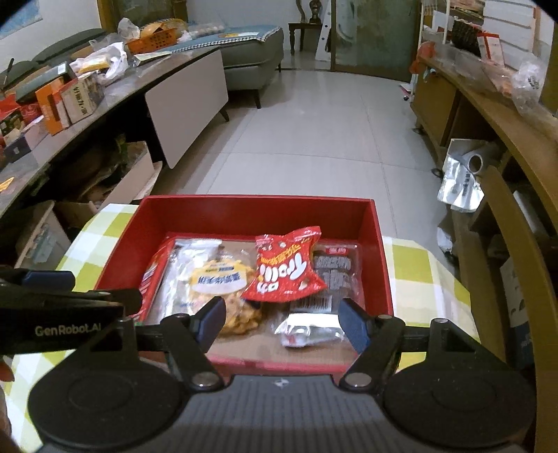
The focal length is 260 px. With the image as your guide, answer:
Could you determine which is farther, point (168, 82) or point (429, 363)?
point (168, 82)

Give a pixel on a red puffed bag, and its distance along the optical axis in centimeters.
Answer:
[289, 272], 24.9 centimeters

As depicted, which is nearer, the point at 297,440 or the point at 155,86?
the point at 297,440

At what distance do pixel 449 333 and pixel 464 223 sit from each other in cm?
59.7

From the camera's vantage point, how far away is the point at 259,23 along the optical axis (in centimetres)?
228.4

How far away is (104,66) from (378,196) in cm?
109.5

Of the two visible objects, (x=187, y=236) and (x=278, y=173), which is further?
(x=278, y=173)

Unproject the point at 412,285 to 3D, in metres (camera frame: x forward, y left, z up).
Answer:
(0.279, -0.157, -0.052)

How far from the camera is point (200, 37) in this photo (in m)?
1.149

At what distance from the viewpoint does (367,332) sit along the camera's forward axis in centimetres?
9.5

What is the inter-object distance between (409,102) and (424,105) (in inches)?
24.73

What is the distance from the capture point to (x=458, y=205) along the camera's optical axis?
1.794ft

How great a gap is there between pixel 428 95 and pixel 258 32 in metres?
0.850

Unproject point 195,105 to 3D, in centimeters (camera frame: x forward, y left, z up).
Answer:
(81.0, 31.1, 50.0)

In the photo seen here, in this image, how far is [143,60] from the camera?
80.2 centimetres

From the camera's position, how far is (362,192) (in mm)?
790

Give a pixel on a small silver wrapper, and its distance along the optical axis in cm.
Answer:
[307,331], 22.5 cm

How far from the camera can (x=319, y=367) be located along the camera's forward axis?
0.553ft

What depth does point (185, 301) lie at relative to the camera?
0.252 meters

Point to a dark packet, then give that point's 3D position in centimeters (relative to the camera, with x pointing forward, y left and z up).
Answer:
[335, 275], at (25.6, -5.4, -3.3)
